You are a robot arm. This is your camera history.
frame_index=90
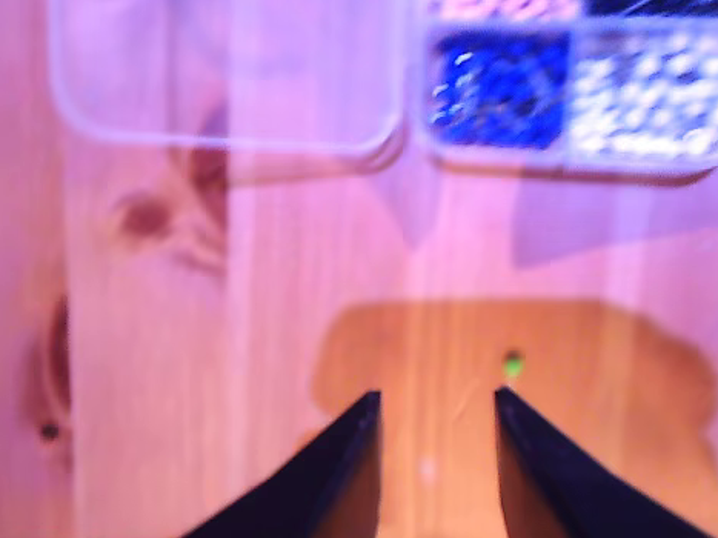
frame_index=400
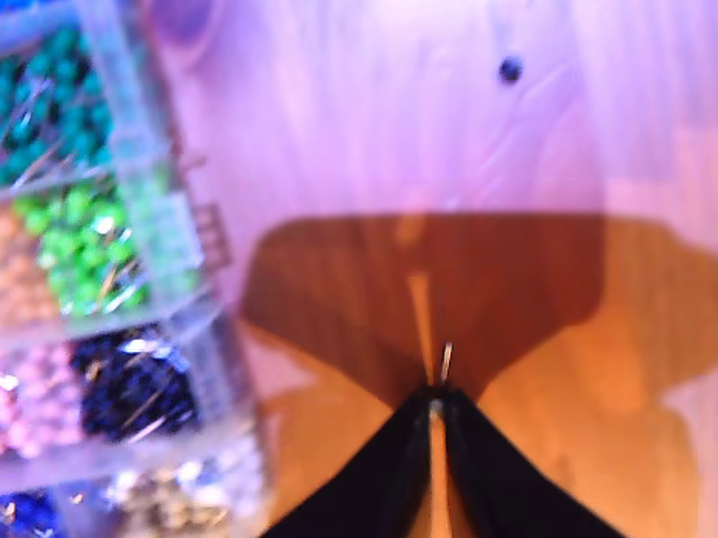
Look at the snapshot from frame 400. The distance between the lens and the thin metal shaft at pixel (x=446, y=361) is 13.1 centimeters.
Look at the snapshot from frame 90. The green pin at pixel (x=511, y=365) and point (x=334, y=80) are 7.8 centimeters apart.
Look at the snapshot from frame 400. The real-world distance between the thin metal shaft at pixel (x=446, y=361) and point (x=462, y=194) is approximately 3.2 centimeters.
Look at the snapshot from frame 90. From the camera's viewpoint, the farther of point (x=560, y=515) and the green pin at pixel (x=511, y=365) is the green pin at pixel (x=511, y=365).
